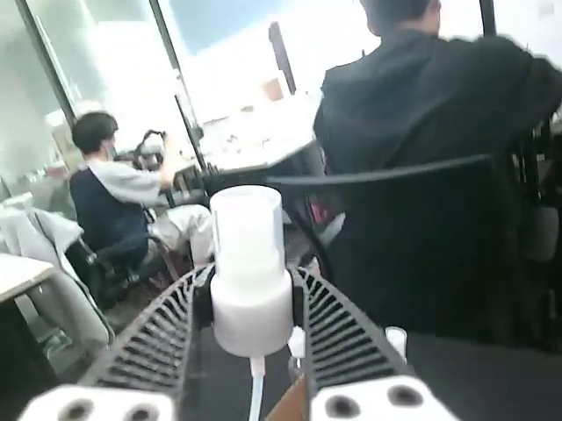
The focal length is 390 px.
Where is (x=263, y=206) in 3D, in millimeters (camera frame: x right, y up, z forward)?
(-7, 1, 113)

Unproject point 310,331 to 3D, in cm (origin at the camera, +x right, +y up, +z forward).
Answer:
(0.6, -3.2, 10.4)

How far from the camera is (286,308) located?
0.128 meters

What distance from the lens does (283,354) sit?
0.559 metres

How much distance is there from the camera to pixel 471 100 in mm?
623

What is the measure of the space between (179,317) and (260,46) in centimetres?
308.1

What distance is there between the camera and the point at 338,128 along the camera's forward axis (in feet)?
2.617

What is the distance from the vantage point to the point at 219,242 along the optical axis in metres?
0.119

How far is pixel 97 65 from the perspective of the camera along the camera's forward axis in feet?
10.485

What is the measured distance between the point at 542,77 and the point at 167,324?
697 millimetres

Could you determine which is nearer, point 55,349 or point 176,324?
point 176,324

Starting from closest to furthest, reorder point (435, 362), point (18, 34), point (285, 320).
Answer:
point (285, 320) → point (435, 362) → point (18, 34)

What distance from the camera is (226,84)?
10.467 feet

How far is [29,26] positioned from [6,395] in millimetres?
2503

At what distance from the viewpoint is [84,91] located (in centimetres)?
313.7

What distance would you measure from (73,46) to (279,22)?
162.6 centimetres

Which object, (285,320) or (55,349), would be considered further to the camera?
(55,349)

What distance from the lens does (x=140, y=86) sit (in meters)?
3.401

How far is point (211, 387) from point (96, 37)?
3408 mm

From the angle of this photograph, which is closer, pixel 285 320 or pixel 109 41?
pixel 285 320

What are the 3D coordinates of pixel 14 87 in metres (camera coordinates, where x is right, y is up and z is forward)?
(-1.899, 0.859, 2.743)

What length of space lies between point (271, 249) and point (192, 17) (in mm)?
3475

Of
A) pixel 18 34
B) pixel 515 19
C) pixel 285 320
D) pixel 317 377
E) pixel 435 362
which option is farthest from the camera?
pixel 18 34
